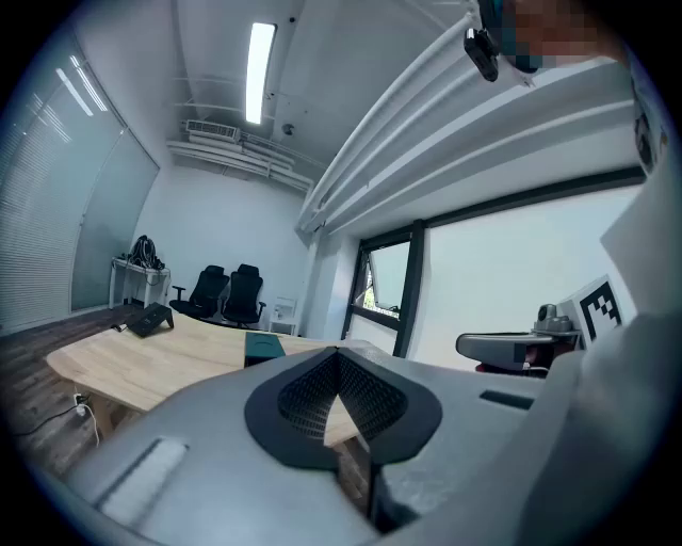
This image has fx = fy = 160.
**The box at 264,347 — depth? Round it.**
0.6 m.

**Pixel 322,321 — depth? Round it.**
2.1 m.

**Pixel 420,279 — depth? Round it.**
1.3 m.

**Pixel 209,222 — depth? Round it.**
2.2 m.

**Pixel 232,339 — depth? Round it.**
0.7 m.

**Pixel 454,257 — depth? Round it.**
1.0 m.

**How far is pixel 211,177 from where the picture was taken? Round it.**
2.2 m.

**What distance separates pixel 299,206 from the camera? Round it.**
3.0 m.

